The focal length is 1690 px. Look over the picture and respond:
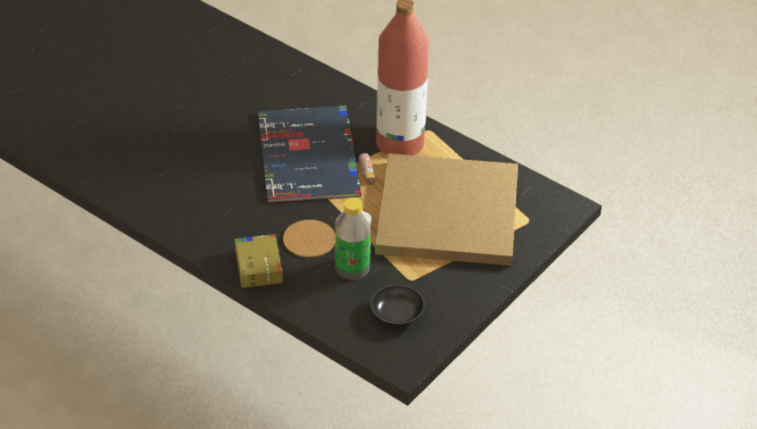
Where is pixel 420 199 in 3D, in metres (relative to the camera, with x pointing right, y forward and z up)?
(0.072, 2.946, 0.026)

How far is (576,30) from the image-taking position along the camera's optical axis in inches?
170.67

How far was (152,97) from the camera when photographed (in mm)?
3172

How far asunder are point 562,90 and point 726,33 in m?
0.500

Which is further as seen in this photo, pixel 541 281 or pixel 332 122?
pixel 541 281

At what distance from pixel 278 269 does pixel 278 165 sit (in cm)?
28.0

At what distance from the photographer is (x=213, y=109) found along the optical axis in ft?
10.338

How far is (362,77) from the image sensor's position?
418.2 centimetres

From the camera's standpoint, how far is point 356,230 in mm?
2765

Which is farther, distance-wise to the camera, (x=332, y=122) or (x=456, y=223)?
(x=332, y=122)

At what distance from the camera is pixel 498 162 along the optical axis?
3.059 m

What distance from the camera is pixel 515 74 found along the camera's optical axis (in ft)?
13.781

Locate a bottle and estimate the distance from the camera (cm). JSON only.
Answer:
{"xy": [402, 83], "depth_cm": 294.3}

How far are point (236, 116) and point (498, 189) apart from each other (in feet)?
1.709

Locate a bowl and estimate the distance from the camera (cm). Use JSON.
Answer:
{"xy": [397, 305], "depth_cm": 279.0}

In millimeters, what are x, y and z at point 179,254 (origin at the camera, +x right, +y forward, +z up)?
(-337, 2873, -67)

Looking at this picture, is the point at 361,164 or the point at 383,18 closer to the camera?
the point at 361,164

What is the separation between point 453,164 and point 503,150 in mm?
991

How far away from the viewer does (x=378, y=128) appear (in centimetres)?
304.6
